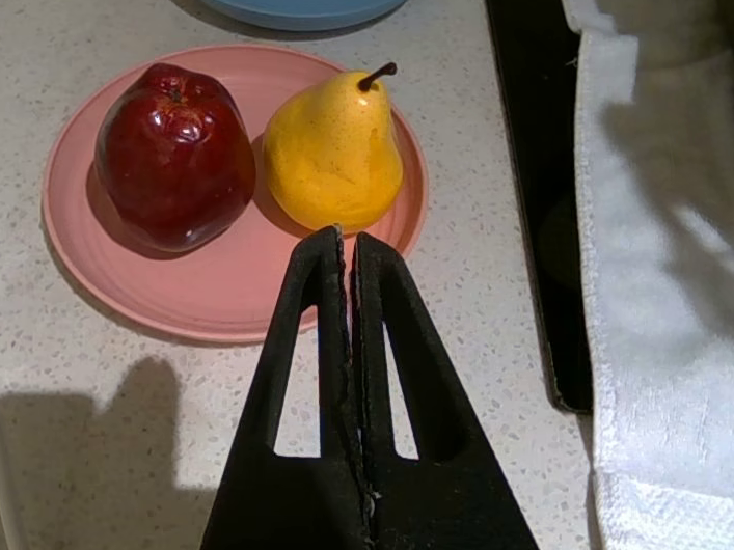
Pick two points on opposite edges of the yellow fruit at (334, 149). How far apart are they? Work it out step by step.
Real size ~ 6.3 cm
Opposite edges: (264, 155), (396, 145)
Size in pixels = sqrt((396 - 264)**2 + (155 - 145)**2) = 132 px
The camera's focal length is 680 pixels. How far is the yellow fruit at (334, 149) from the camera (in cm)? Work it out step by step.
Depth = focal length * real size / size in pixels = 680 * 6.3 / 132 = 32.5 cm
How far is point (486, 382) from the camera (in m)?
0.324
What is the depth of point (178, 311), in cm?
33.0
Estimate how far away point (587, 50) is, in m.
0.434
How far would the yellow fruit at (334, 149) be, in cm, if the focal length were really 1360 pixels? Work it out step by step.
Depth = focal length * real size / size in pixels = 1360 * 6.3 / 132 = 64.9 cm
